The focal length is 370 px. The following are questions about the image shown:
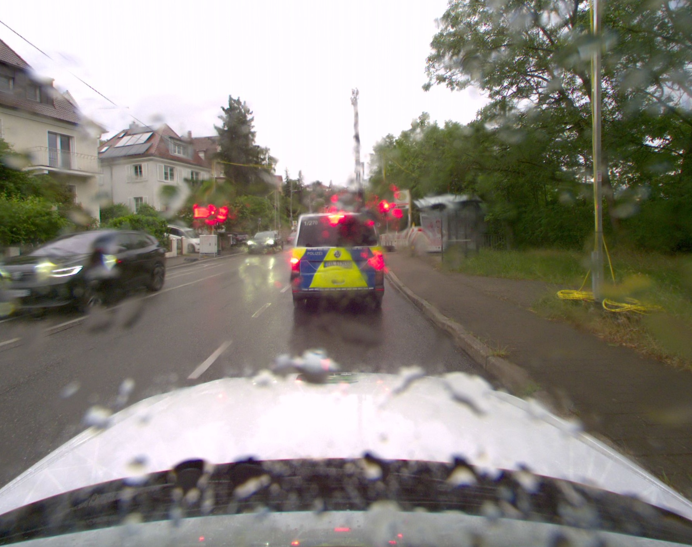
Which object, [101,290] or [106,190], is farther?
[106,190]

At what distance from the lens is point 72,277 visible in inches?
274

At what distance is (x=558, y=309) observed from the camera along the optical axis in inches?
223

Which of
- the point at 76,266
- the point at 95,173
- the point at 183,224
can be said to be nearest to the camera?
the point at 76,266

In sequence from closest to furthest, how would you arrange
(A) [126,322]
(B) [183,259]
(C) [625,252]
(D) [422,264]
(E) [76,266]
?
(A) [126,322] < (E) [76,266] < (C) [625,252] < (D) [422,264] < (B) [183,259]

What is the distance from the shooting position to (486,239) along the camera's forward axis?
74.9 feet

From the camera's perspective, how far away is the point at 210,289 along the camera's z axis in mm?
10329

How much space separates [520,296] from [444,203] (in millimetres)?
7419

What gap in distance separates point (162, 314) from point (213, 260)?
13698 mm

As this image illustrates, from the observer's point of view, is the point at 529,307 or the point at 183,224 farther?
the point at 183,224

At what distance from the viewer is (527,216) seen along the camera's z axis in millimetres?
17962

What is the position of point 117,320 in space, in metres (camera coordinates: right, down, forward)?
(-4.12, 0.82, 6.59)

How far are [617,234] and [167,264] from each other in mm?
13819

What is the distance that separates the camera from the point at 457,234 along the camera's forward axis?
1774 centimetres

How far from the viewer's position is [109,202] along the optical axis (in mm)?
31473

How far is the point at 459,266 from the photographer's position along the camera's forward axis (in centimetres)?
1293

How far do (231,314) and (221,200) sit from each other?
74.9 feet

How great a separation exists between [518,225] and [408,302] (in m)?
12.3

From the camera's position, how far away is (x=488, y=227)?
73.8ft

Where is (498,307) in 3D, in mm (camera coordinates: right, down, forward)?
(2653, 549, 6875)

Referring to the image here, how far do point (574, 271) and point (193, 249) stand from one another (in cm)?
2314

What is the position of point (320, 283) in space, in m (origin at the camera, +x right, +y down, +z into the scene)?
(-0.52, 0.17, 7.14)

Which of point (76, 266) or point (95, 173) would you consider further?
point (95, 173)
